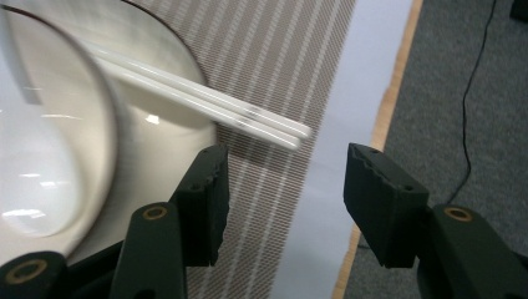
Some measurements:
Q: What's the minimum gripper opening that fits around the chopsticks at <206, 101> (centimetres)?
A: 1.3cm
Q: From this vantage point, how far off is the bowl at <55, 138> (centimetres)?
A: 15.3cm
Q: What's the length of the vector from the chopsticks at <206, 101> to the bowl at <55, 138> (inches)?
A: 3.6in
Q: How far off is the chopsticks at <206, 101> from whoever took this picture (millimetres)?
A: 138mm
